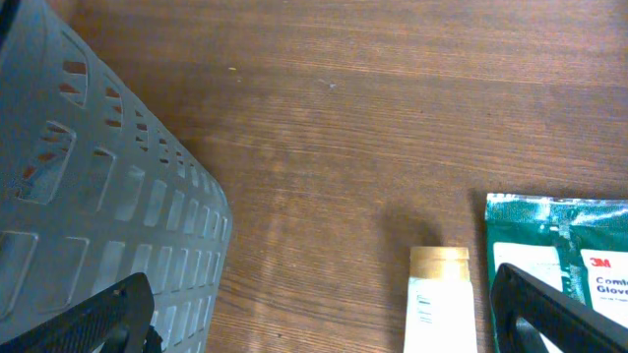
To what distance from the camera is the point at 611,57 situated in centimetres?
33.1

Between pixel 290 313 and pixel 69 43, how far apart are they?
268 millimetres

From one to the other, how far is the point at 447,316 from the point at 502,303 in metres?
0.193

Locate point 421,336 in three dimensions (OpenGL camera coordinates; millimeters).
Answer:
(88, -130, -258)

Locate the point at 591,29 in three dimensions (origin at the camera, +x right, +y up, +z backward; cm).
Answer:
(30.2, 16.0, -34.4)

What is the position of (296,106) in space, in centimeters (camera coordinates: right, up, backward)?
(-2.0, 8.1, -36.9)

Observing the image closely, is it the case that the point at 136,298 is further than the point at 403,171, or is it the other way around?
the point at 403,171

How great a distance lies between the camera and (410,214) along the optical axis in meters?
0.315

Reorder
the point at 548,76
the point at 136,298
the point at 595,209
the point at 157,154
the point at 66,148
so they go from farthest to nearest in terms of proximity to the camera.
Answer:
the point at 548,76
the point at 595,209
the point at 157,154
the point at 66,148
the point at 136,298

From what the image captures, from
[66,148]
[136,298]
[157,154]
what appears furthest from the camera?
[157,154]

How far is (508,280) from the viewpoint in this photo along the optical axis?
0.082 m

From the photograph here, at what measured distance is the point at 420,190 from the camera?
0.321m

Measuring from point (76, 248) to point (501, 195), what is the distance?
314mm

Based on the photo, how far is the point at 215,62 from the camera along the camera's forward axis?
15.95 inches

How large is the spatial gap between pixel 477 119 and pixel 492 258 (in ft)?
0.467

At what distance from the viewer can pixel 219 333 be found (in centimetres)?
31.0

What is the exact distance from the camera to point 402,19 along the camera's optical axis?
1.258ft

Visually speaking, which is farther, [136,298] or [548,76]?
[548,76]

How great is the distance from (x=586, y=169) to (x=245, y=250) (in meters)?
0.344

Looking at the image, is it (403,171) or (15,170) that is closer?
(15,170)

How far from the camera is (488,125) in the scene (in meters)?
0.330

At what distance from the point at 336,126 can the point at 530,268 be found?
0.227m

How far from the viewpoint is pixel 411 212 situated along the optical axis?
1.036 ft
